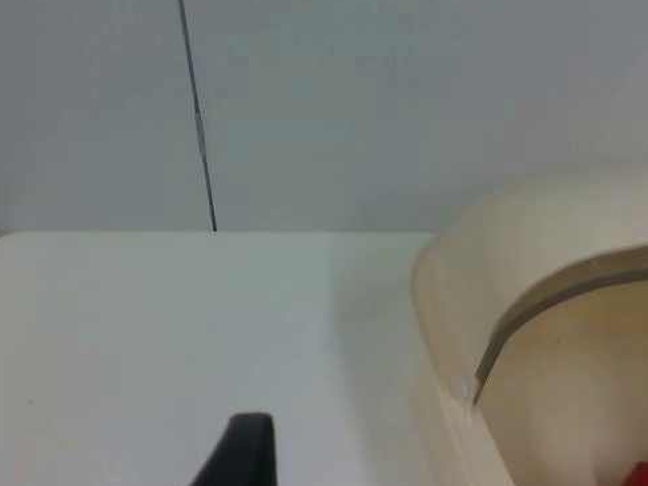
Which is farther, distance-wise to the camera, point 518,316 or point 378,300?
point 378,300

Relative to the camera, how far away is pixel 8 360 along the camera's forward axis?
26.12 inches

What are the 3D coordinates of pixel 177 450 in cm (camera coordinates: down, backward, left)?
(15.6, -61.1, 11.0)

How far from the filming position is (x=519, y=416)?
629 mm

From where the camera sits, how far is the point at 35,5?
57.0cm

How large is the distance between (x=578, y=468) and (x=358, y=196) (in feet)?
0.935

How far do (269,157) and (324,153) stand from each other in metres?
0.047

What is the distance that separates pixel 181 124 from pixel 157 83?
0.045 metres

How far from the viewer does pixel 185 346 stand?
2.216 ft

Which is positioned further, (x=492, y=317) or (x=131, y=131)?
(x=131, y=131)

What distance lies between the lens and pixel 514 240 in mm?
468

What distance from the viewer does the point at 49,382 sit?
25.57 inches

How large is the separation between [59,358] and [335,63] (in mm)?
326

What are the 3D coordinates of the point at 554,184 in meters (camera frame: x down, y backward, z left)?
(-0.035, -0.490, -0.136)

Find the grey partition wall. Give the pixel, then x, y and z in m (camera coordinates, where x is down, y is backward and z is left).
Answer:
(399,52), at (-0.142, -0.611, -0.056)

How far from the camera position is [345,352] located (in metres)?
0.675

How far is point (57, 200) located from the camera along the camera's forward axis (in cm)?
72.6
